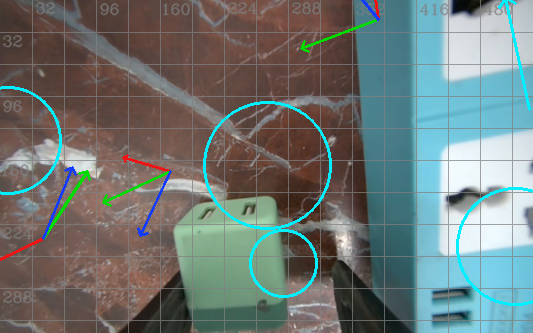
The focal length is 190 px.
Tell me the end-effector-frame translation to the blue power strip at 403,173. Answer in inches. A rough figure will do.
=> 2 inches to the right, then 2 inches up, then 0 inches back
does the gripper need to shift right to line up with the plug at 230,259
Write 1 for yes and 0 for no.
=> 0
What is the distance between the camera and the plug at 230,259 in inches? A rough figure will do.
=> 3 inches
